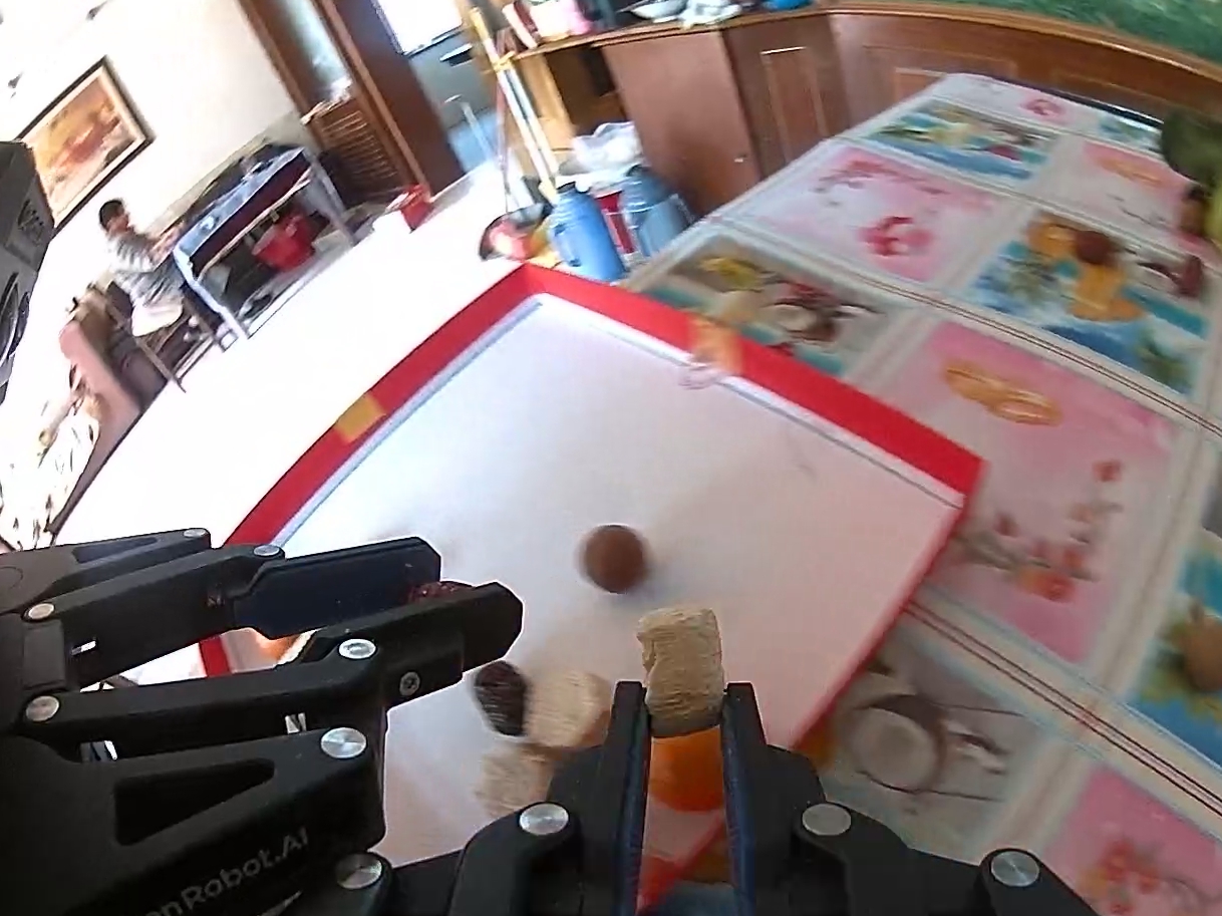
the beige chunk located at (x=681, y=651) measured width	0.014 metres
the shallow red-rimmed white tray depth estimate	0.222 metres
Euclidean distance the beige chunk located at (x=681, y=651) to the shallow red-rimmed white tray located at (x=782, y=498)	0.119 metres
